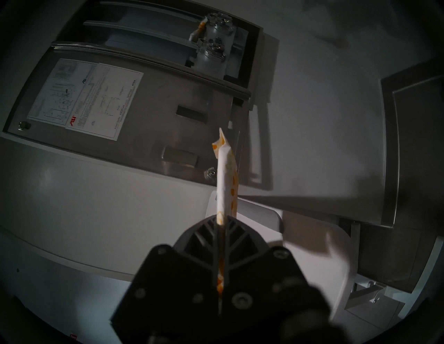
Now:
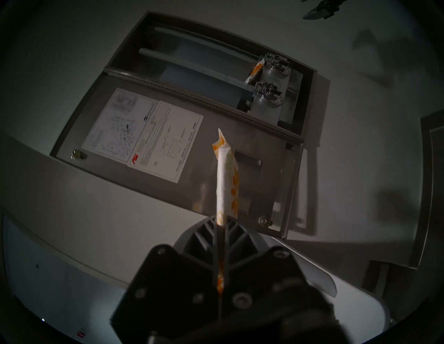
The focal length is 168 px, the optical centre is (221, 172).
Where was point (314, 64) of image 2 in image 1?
[262, 24]
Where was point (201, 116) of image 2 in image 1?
[141, 73]
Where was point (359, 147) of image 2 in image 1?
[312, 103]
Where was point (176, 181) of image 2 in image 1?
[115, 138]
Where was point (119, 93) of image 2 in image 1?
[61, 63]
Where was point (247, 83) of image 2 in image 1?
[190, 41]
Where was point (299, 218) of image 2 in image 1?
[254, 173]
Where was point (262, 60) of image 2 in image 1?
[205, 18]
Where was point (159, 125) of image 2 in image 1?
[97, 85]
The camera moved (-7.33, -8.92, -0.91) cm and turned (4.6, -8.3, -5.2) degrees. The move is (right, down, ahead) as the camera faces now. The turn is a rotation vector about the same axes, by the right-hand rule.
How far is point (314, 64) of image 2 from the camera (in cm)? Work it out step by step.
Match in image 1: (262, 24)
Lens distortion: too large to triangulate
Estimated depth ≈ 61.9 cm
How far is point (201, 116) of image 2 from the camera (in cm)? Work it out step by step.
Match in image 1: (141, 73)
Lens distortion: too large to triangulate
Estimated depth ≈ 48.1 cm
